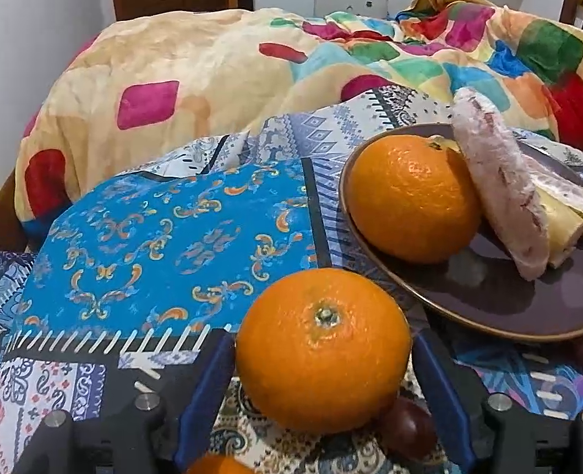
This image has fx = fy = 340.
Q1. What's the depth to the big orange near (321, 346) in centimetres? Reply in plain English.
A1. The big orange near (321, 346) sits 9.7 cm from the camera.

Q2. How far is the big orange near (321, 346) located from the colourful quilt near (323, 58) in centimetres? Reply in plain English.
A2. From the big orange near (321, 346) to the colourful quilt near (323, 58) it is 41.6 cm.

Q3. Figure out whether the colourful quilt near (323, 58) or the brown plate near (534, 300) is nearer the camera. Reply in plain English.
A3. When the brown plate near (534, 300) and the colourful quilt near (323, 58) are compared by distance to the camera, the closer is the brown plate.

